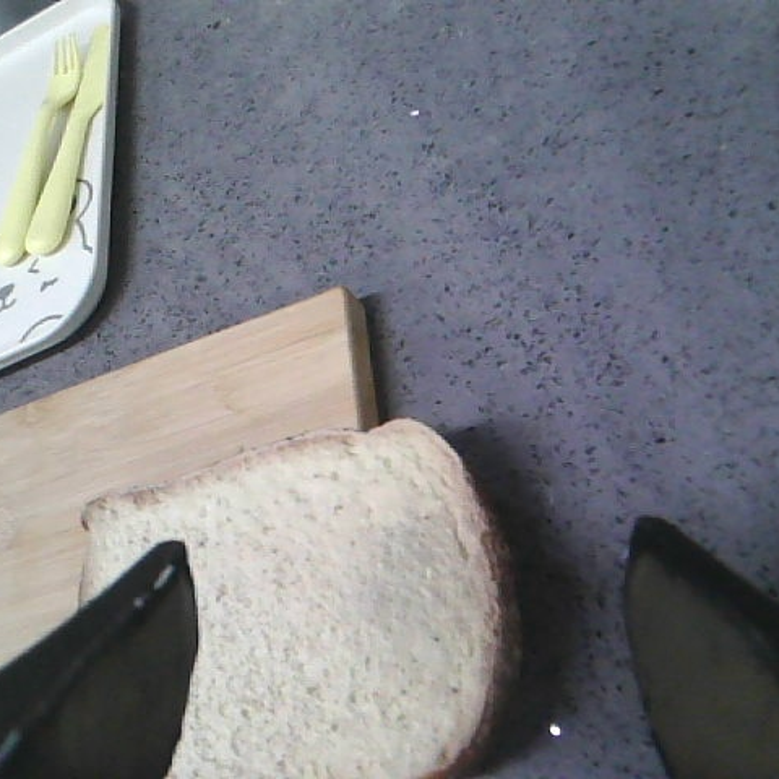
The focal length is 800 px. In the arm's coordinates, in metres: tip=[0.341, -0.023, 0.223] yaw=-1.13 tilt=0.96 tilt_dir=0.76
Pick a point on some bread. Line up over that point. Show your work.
Bread: pixel (327, 609)
Going straight down, the gripper lands at: (614, 702)
Gap right in the image ≈ -0.067 m
Gap up in the image ≈ 0.024 m
Image right, in the arm's axes = (cos(yaw), sin(yaw)) = (cos(-1.13), sin(-1.13)) = (0.427, -0.904)
Image up, in the arm's axes = (-sin(yaw), cos(yaw)) = (0.904, 0.427)
Move = gap right × image right + gap up × image up = -0.067 × (0.427, -0.904) + 0.024 × (0.904, 0.427) = (-0.007, 0.071) m
Goal = tip + move = (0.341, -0.023) + (-0.007, 0.071) = (0.334, 0.048) m
Distance to move = √((-0.007)² + 0.071²) = 0.071 m
Lined up before moving (within 0.02 m)? 0.071 ≥ 0.02, so no
